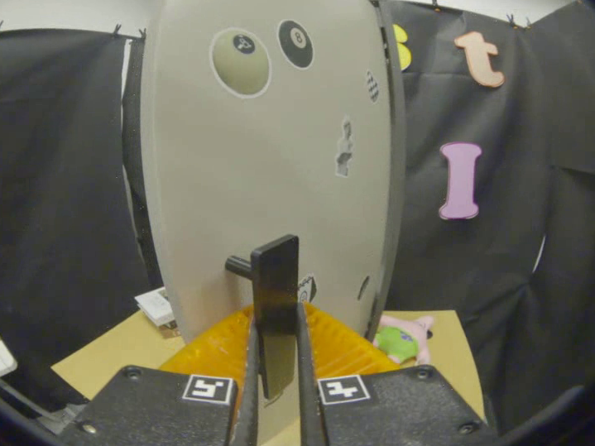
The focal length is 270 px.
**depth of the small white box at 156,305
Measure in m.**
Roughly 0.693 meters

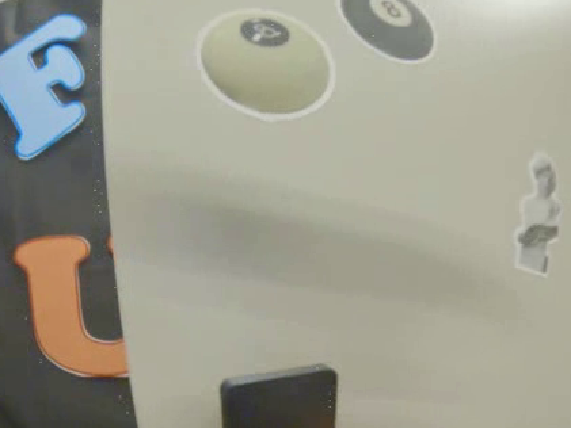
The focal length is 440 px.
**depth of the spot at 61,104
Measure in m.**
Roughly 0.694 meters

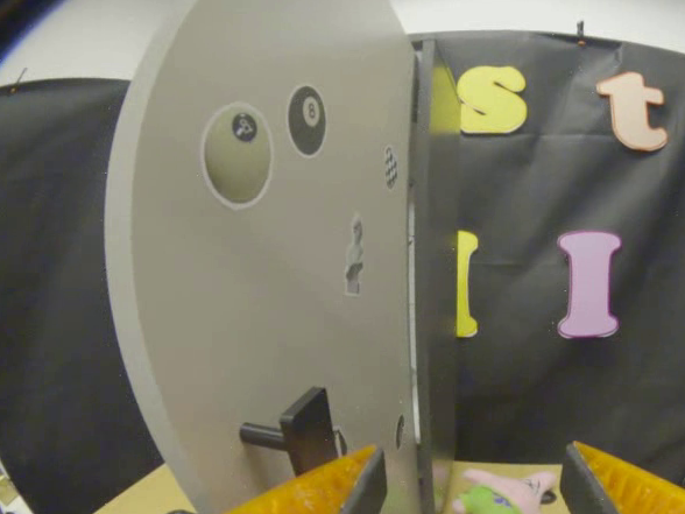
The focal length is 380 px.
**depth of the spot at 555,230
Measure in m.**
Roughly 0.765 meters

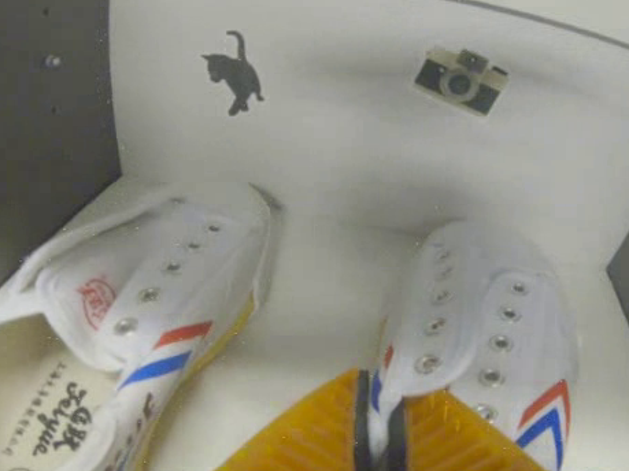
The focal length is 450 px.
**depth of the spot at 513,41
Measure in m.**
Roughly 0.170 meters

